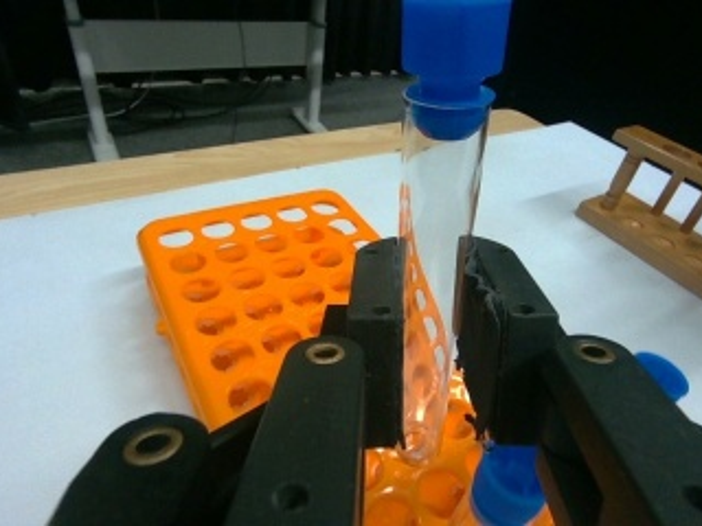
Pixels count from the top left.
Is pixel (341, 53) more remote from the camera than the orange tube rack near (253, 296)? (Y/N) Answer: Y
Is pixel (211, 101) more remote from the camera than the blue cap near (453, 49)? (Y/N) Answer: Y
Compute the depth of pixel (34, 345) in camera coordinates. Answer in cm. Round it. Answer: about 26 centimetres
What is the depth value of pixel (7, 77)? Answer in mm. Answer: about 1337 millimetres
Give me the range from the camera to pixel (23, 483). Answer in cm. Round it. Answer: about 21 centimetres
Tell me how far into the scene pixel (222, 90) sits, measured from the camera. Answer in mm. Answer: about 2098 millimetres
